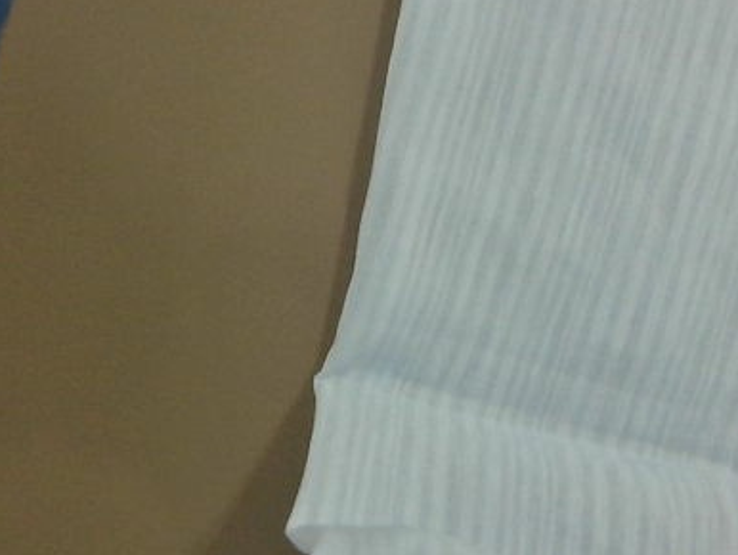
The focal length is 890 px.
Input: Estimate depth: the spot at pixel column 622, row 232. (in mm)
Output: 215mm.
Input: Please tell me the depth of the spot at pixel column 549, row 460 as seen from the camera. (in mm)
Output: 214mm.
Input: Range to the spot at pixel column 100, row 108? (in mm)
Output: 203mm.
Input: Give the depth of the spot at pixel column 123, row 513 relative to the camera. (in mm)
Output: 206mm.
